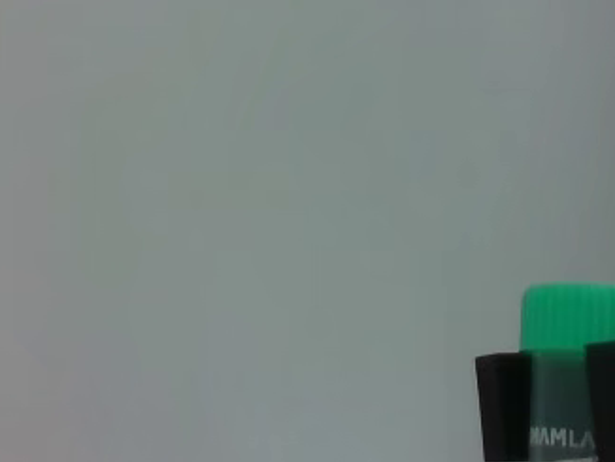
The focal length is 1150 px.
**Question:** Where along the depth axis is the point at (457,383), counting from the camera (centimetres)? Roughly is fine.
**Answer:** 83cm

**Question:** Say how far the point at (342,249) is from the point at (457,383). Measure in centimetres. Roughly is fine.
**Answer:** 18cm

**Question:** What's the distance from my viewpoint to the point at (385,438) (centimetres)? Roughly is fine.
**Answer:** 76cm

**Question:** Range to the point at (342,249) (centimetres)? Roughly is fine.
**Answer:** 71cm

**Question:** Tell me if the point at (398,445) is nearer to the camera than 50cm.
**Answer:** no

**Question:** Range to the point at (6,200) (centimetres)? Roughly is fine.
**Answer:** 51cm

**Question:** i need the depth for the point at (465,442)
Measure in centimetres. Roughly is fine.
**Answer:** 85cm

**Question:** In three-dimensional space, how far apart are the point at (410,308) and the point at (6,200) (centimetres)? Roughly is fine.
**Answer:** 34cm

